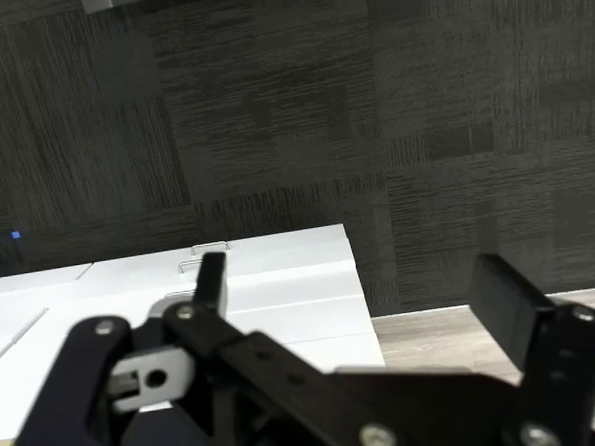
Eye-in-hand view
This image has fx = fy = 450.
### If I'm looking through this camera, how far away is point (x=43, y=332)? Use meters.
1.002 m

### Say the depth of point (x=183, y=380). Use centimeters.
11.5 cm

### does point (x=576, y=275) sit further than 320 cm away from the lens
Nope

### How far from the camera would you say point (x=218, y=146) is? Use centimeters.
141.4 cm

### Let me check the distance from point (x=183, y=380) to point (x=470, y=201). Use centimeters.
149.5 cm

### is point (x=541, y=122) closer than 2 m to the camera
Yep

